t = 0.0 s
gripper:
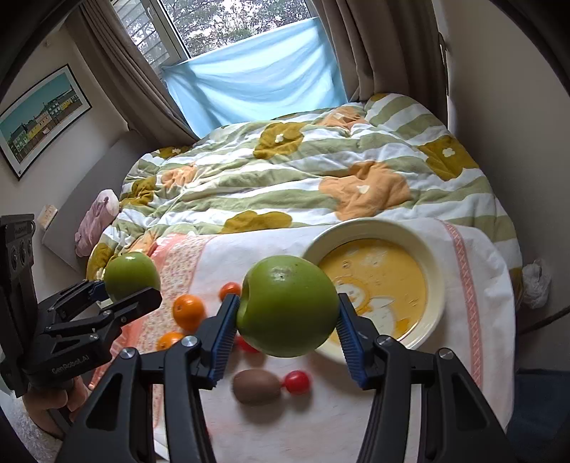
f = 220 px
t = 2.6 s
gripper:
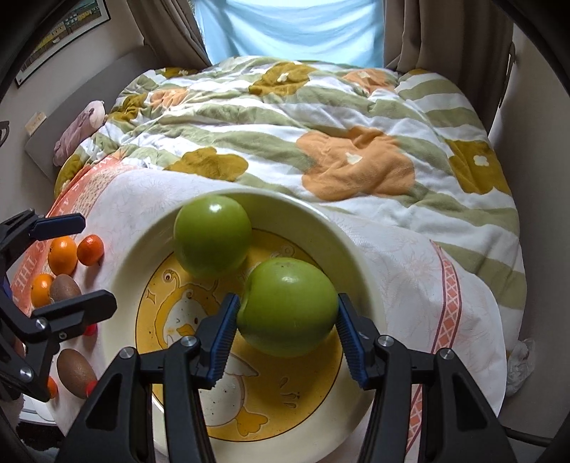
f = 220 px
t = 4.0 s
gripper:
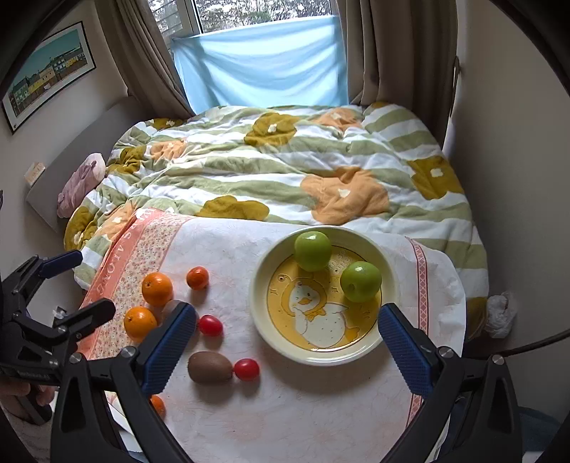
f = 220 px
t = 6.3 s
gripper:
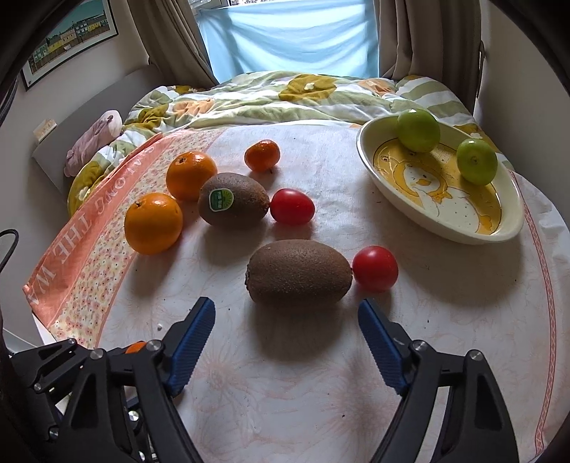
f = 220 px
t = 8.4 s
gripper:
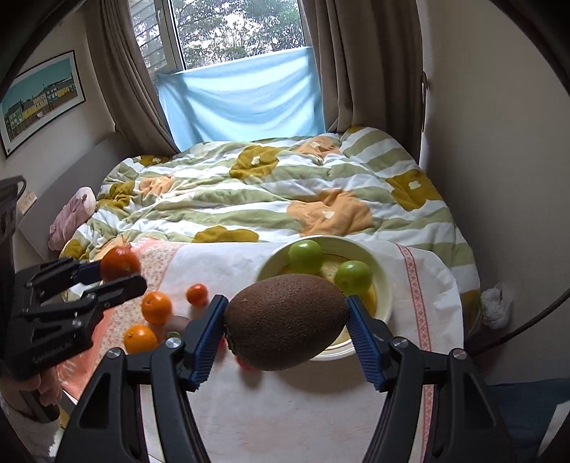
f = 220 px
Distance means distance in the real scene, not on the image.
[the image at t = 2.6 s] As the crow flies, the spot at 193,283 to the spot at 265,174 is 0.343 m.
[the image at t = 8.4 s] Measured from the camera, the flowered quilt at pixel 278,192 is 0.814 m away.
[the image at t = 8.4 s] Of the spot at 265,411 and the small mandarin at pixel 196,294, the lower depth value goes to the spot at 265,411.
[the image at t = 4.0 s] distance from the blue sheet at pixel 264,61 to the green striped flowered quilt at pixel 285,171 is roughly 0.946 m
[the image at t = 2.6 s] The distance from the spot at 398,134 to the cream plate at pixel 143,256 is 0.561 m.
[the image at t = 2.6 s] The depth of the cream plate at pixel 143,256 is 0.153 m.
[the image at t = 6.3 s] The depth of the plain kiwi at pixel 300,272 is 0.119 m.
